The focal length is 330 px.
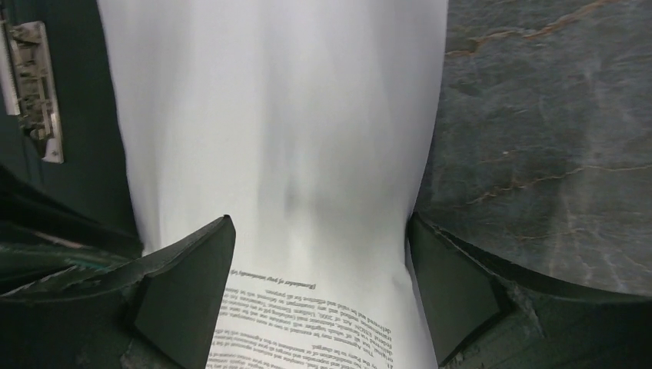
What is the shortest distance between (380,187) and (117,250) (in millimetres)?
176

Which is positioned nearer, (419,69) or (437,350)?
(437,350)

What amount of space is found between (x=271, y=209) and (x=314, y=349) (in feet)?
0.272

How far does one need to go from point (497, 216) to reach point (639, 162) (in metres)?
0.049

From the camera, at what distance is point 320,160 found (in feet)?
0.534

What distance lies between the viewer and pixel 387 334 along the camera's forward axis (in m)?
0.165

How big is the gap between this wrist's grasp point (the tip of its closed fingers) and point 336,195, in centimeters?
2.0

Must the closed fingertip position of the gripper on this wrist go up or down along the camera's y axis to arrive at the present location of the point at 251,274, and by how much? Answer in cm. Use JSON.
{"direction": "down", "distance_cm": 3.5}

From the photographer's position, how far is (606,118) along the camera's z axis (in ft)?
0.385

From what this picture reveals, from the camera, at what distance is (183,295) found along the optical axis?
0.094 metres

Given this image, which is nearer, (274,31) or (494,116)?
(494,116)

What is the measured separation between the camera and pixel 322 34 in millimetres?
149

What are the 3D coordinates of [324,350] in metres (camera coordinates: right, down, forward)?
(0.000, 0.092, 0.184)

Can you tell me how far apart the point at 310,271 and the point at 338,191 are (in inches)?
1.92

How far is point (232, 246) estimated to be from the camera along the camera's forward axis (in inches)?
5.65

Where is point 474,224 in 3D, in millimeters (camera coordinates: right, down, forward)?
(65, 17, 142)

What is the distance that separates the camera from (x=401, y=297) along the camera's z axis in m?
0.159

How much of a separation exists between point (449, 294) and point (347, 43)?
110 millimetres

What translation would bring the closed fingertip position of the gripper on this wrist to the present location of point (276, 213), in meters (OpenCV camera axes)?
(-0.024, -0.002, 0.030)

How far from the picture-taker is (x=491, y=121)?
0.132m

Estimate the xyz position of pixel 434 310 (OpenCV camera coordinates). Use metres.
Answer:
(0.038, 0.043, 0.115)

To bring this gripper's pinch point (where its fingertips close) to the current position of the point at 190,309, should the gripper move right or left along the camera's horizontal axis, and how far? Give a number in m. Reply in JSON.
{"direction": "left", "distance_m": 0.039}

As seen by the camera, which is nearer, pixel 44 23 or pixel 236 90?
pixel 236 90

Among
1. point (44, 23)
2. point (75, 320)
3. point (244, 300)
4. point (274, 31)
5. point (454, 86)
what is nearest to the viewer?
point (75, 320)

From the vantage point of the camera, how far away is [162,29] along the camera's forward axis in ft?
0.614

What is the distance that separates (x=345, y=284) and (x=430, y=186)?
0.220ft

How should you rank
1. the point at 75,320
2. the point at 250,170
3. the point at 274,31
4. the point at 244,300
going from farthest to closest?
the point at 244,300
the point at 250,170
the point at 274,31
the point at 75,320
